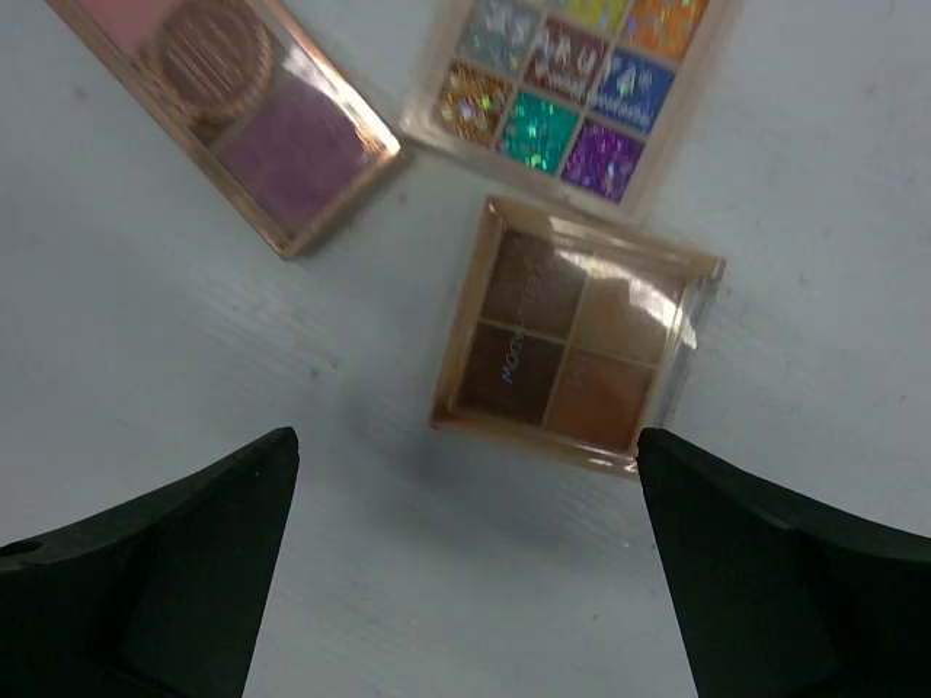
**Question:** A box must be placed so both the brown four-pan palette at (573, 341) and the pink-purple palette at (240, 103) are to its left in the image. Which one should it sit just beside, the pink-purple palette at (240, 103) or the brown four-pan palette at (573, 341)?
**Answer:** the brown four-pan palette

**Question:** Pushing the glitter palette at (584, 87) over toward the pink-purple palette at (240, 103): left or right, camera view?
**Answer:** left

